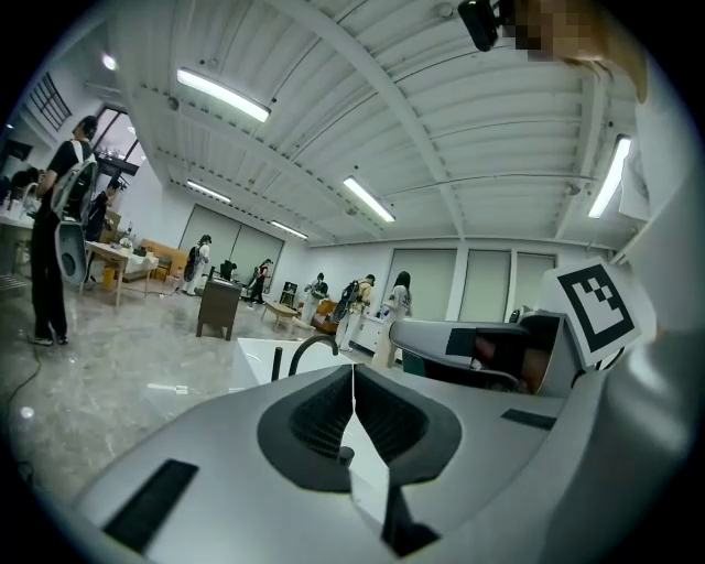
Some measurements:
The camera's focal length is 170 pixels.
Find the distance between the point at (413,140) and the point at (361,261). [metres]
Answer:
3.52 metres
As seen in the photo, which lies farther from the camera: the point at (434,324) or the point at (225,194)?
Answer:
The point at (225,194)
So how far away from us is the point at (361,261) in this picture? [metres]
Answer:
4.74 metres
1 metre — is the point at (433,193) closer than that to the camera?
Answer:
No
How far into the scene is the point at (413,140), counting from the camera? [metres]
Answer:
1.33 metres
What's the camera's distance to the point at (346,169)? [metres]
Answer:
2.29 metres
